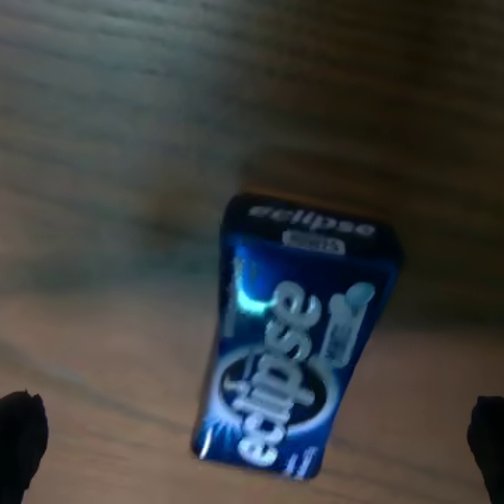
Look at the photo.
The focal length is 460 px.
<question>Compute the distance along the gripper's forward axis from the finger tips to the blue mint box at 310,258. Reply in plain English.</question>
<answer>Moving straight along its axis, the tool tip reaches the level of the blue mint box at 310,258 after 10 millimeters.</answer>
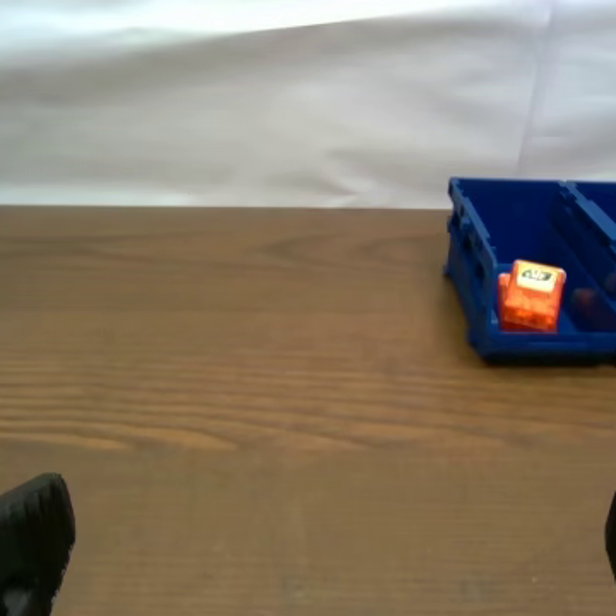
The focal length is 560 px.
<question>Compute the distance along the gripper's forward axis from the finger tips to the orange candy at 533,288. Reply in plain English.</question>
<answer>Moving straight along its axis, the tool tip reaches the level of the orange candy at 533,288 after 292 millimeters.</answer>
